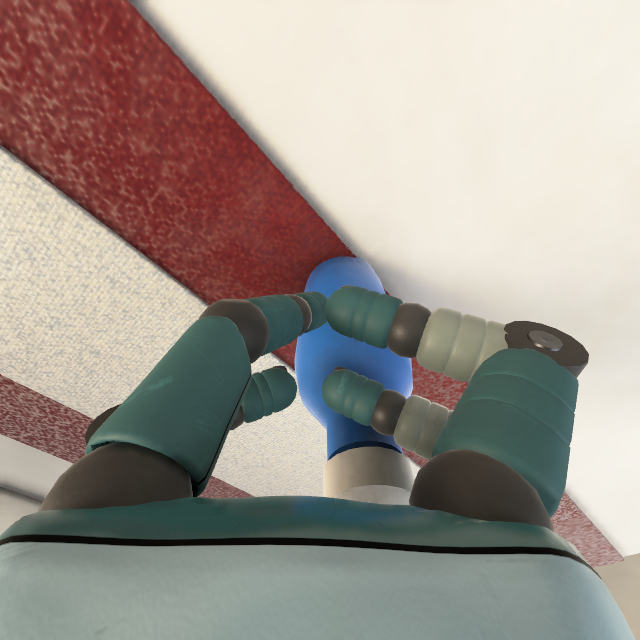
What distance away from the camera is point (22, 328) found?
0.264 meters

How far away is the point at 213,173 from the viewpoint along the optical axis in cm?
19.9

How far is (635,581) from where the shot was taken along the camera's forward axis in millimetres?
1357

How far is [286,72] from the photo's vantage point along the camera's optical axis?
0.177 m

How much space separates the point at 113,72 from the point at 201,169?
63 mm

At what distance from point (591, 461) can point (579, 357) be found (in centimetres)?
50.3

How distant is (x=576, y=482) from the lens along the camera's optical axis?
1.442 ft

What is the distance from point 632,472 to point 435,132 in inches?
21.87

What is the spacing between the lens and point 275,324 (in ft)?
0.278

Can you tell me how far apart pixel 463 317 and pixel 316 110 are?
17.5 cm

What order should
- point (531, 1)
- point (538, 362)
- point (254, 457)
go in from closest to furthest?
point (538, 362) < point (531, 1) < point (254, 457)

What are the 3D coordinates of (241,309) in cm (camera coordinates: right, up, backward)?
(-2.0, 0.3, -7.5)

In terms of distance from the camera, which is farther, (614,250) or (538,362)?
(614,250)

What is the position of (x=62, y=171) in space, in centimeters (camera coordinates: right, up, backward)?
(-17.2, 9.9, -19.8)

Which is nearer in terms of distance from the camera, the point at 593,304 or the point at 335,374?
the point at 335,374

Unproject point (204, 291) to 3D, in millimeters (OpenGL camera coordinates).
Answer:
(-97, 24, -249)

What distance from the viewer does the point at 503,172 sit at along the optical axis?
0.679 feet

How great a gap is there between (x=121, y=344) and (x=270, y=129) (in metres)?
0.226

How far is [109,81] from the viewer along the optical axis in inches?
6.77

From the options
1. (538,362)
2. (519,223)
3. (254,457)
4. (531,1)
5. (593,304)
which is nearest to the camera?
(538,362)

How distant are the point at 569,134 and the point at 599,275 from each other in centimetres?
12.5

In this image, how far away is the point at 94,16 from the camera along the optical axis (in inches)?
6.17

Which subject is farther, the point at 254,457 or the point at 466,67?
the point at 254,457
